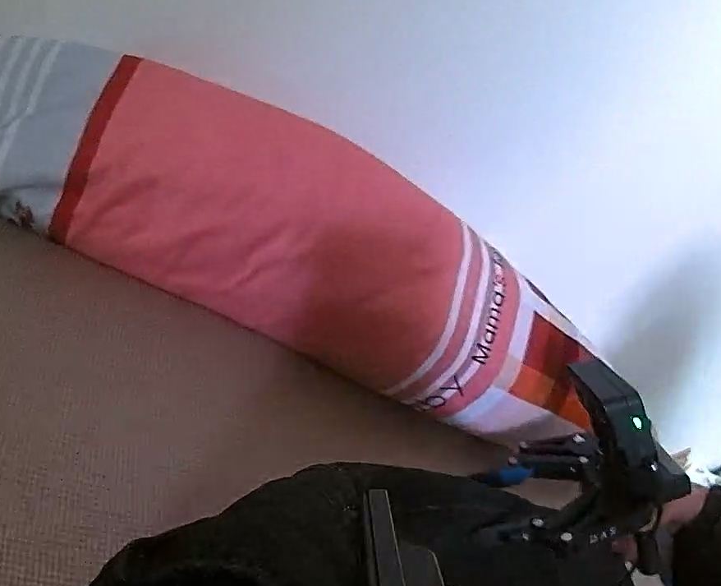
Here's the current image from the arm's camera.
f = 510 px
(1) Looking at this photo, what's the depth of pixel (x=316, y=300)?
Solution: About 36.2 cm.
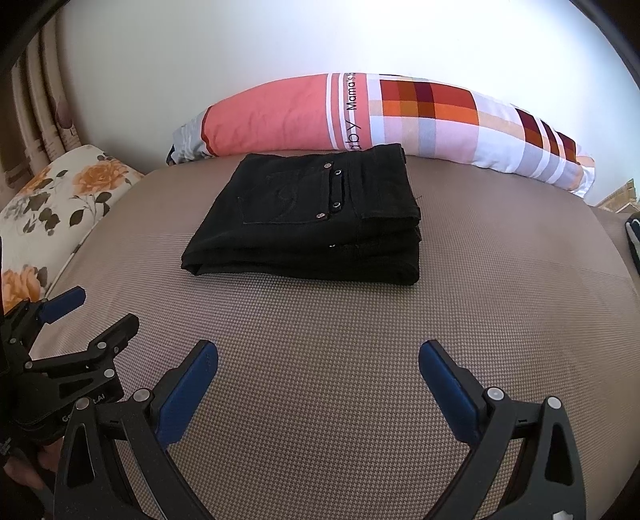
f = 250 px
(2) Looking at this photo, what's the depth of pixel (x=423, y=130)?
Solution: About 34.1 cm.
